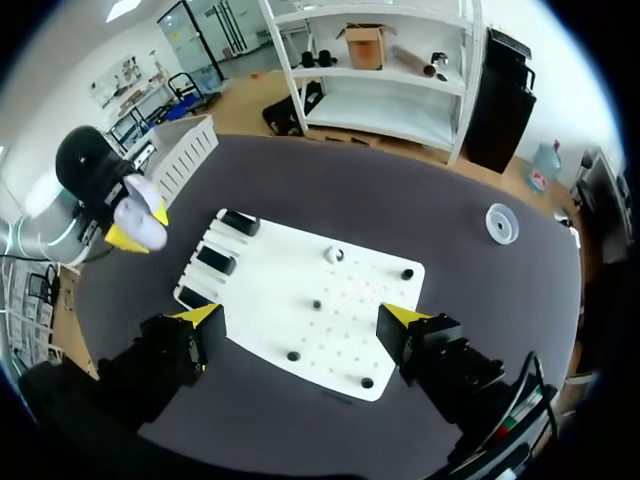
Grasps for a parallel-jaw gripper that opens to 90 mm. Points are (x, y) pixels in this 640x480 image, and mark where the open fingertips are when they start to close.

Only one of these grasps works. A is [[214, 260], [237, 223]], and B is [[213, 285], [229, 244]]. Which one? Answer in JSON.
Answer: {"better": "B", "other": "finger_hits_object"}

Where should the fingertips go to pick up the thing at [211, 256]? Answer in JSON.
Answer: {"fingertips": [[214, 278], [229, 250]]}

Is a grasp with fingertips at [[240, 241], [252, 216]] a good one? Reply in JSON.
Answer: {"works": true}

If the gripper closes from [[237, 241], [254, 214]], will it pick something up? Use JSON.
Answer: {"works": true}

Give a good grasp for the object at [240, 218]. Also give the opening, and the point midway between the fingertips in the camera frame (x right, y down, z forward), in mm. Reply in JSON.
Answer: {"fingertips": [[235, 240], [250, 214]], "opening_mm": 43, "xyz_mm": [-87, -8, 277]}

